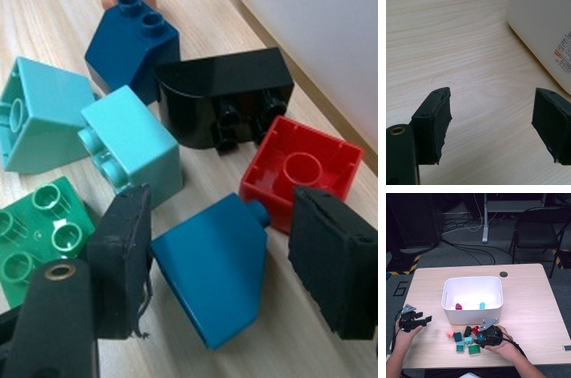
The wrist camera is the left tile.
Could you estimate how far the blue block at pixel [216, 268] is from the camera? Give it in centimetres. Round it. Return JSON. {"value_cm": 9}
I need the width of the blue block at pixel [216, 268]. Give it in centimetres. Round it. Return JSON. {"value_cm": 3}
